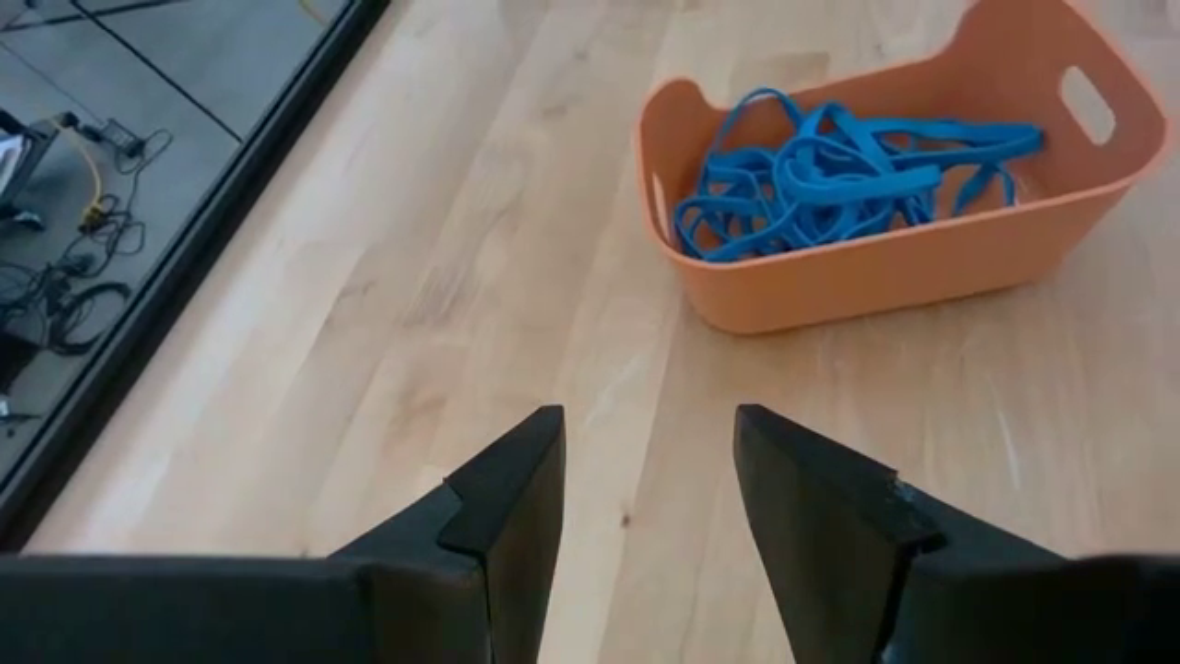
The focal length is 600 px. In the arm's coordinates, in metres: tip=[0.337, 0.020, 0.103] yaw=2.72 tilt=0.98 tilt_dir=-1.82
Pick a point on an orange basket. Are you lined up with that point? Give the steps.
Orange basket: at (1026, 39)
Going straight down, the gripper lands at: (711, 580)
Error right in the image ≈ 0.138 m
Error up in the image ≈ 0.166 m
Image right, in the arm's axes = (cos(yaw), sin(yaw)) = (cos(2.72), sin(2.72)) = (-0.912, 0.409)
Image up, in the arm's axes = (-sin(yaw), cos(yaw)) = (-0.409, -0.912)
Move = error right × image right + error up × image up = 0.138 × (-0.912, 0.409) + 0.166 × (-0.409, -0.912) = (-0.194, -0.095) m
New position = tip + move = (0.337, 0.020) + (-0.194, -0.095) = (0.143, -0.075) m
Length of the move = √((-0.194)² + (-0.095)²) = 0.216 m
Lined up (within 0.02 m)? 0.216 ≥ 0.02, so no
